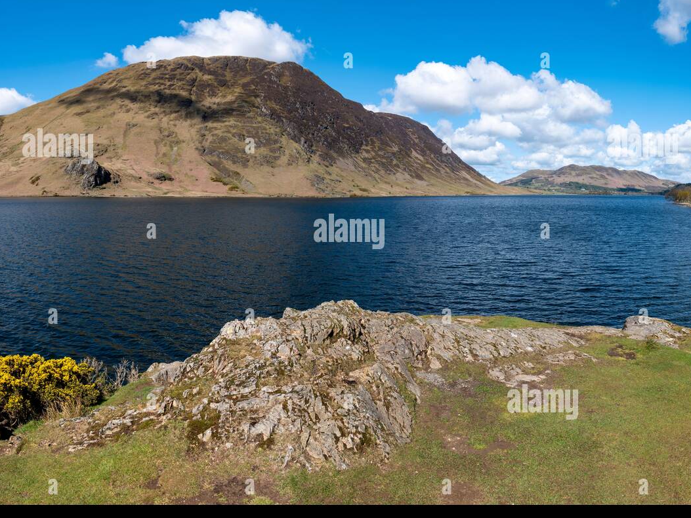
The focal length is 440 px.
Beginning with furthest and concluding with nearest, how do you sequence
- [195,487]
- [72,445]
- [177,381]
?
[177,381] → [72,445] → [195,487]

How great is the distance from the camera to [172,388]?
24020mm

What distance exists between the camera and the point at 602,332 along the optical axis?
121 ft

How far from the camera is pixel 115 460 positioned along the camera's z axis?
62.2 feet

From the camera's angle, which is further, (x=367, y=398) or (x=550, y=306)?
(x=550, y=306)

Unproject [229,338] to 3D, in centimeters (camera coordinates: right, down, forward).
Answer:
(-694, 479, 2635)

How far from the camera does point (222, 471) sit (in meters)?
18.4

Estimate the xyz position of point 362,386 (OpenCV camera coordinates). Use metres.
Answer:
(0.92, 6.88, 23.59)

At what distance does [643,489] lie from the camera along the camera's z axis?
17.5 metres

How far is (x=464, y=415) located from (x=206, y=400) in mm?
13841

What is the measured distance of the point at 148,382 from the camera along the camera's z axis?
30.4 meters

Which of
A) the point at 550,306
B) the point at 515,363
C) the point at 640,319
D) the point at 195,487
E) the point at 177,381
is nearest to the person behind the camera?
the point at 195,487

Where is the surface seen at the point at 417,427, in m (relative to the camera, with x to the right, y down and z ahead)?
(3.78, 8.90, 23.11)

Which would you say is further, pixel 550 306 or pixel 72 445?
pixel 550 306

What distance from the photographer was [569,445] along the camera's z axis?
829 inches

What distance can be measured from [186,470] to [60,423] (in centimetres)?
977

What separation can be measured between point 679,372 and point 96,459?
110 feet

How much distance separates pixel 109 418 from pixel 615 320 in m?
49.5

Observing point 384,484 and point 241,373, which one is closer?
point 384,484

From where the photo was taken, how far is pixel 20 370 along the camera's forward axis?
2728 centimetres

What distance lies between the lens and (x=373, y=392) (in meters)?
23.6

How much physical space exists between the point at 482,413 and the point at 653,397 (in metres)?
9.97

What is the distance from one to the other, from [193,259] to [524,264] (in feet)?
196
